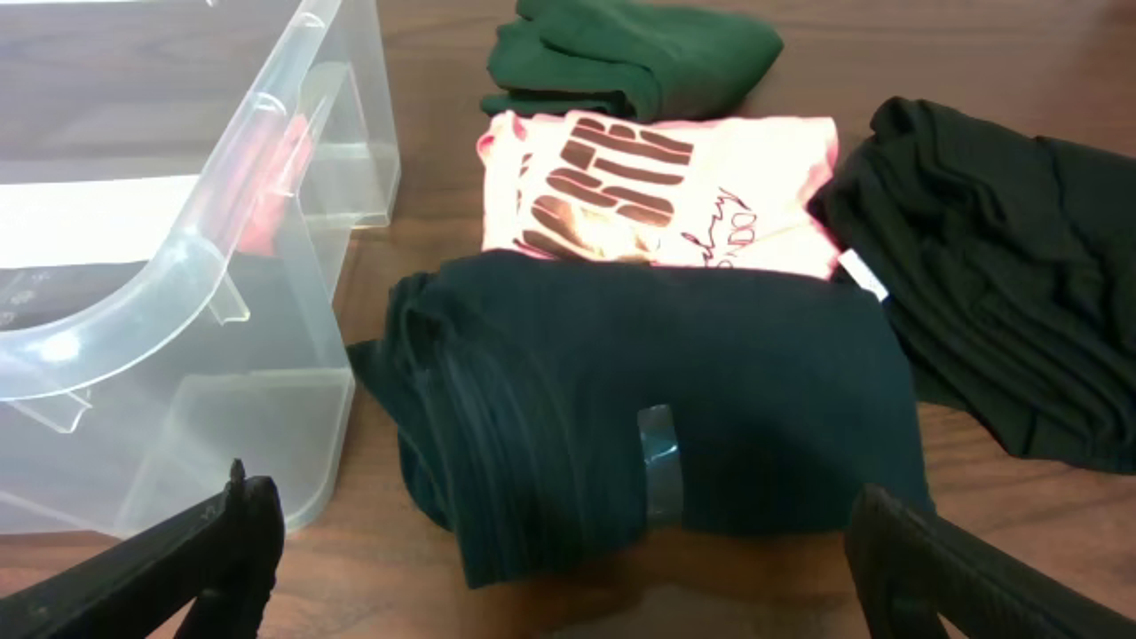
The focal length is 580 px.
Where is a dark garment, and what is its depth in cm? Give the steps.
Location: (535, 347)
Opposite edges: (400, 432), (900, 352)
Span in pixels = sqrt((900 - 400)^2 + (432 - 352)^2) = 506 px
Real span: about 18.6 cm
Depth = focal length * real span / span in pixels = 580 * 18.6 / 506 = 21.3 cm
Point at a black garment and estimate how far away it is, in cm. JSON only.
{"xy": [980, 212], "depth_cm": 23.9}
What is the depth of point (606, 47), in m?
0.31
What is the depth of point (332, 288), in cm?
28.6
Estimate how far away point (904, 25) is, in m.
0.46
